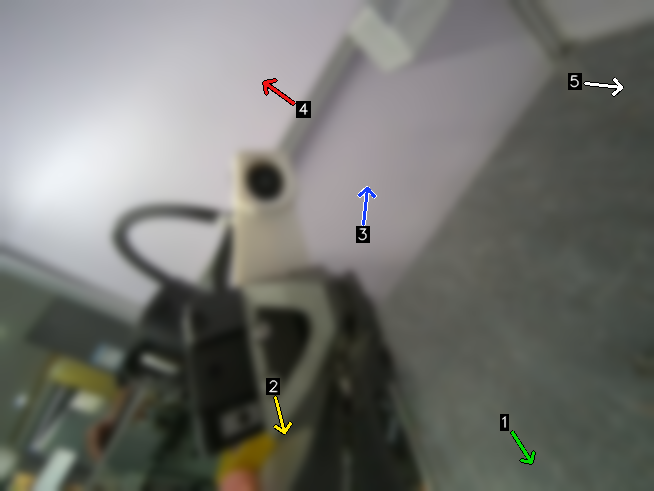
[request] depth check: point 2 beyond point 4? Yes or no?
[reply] No
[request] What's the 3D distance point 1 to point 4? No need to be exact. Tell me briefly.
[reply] Just about 0.70 m.
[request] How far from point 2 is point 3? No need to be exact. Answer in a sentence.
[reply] The distance is about 0.59 m.
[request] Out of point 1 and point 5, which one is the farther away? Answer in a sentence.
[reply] Point 5 is farther.
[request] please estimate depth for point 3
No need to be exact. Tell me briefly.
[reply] Maybe 0.65 m.
